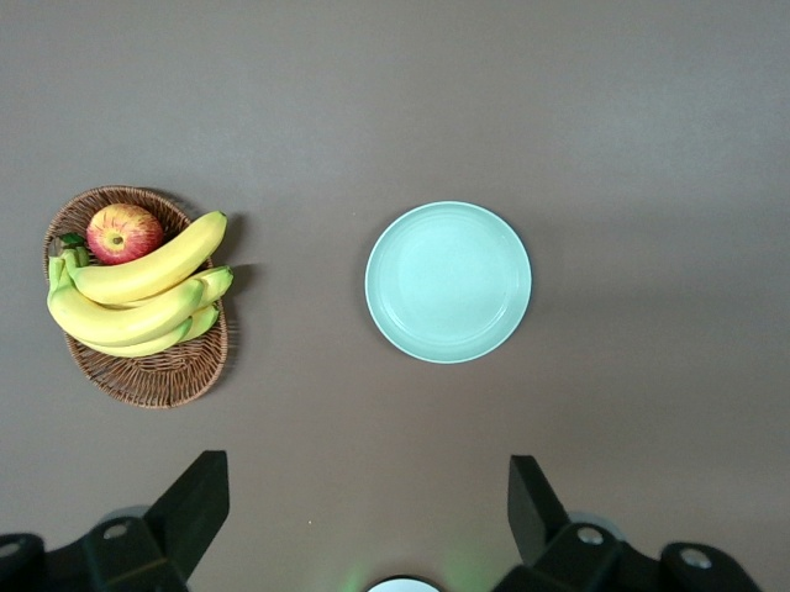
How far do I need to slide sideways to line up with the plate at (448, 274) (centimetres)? From here, 7.1 cm to the right.
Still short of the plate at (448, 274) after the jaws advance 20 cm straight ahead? yep
